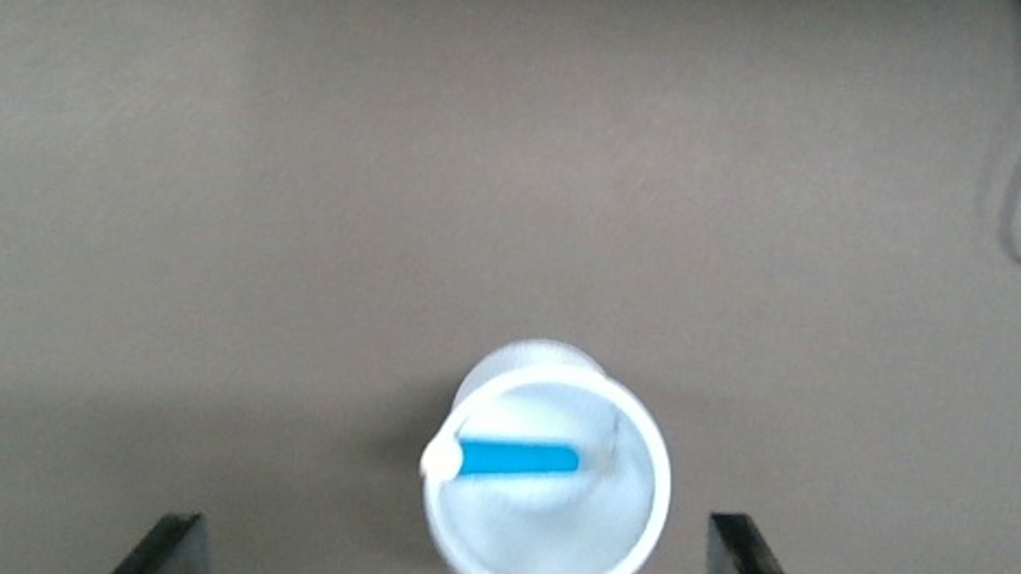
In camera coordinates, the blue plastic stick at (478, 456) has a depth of 31.8 cm.
